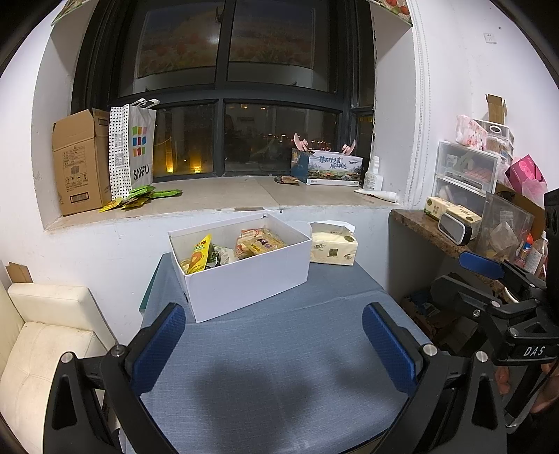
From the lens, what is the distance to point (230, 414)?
0.745 feet

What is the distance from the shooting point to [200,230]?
51.7 cm

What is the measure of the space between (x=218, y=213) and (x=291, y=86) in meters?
0.83

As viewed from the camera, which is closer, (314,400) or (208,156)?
(314,400)

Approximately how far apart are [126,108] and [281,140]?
789 millimetres

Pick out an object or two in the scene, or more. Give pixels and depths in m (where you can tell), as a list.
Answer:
- yellow pouch [200, 254]: 0.458 m
- white open box [244, 279]: 0.400 m
- blue-grey table [279, 367]: 0.309 m
- cream sofa [45, 335]
- cluttered brown counter [436, 234]: 0.562 m
- dark packet [287, 180]: 0.906 m

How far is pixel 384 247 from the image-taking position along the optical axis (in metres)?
0.84

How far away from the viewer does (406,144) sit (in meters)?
0.70

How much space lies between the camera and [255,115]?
0.97m

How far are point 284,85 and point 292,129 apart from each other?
258 mm

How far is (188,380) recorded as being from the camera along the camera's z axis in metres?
0.27

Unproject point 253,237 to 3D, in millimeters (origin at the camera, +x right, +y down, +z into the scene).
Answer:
(-56, -11, 534)

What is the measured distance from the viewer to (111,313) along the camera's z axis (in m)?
0.65

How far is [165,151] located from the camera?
944 millimetres

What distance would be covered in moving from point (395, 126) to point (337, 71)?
57.2cm

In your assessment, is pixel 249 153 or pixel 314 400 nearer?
pixel 314 400

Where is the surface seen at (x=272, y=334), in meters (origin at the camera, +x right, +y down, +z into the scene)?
(-0.006, 0.170, 0.373)

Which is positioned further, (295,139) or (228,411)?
(295,139)
